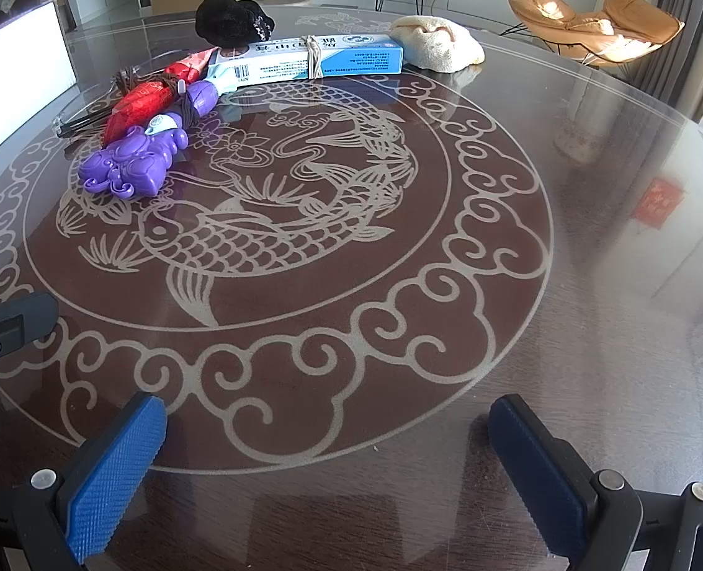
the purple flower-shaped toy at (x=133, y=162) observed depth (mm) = 152
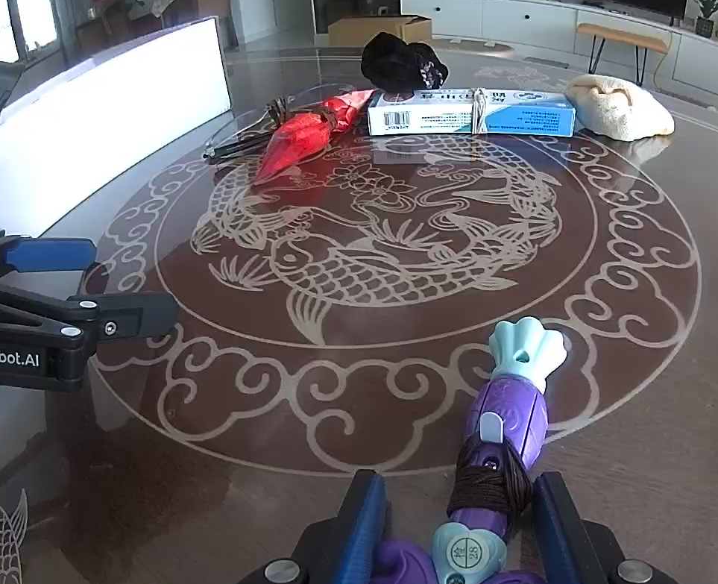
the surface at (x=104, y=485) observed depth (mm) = 137
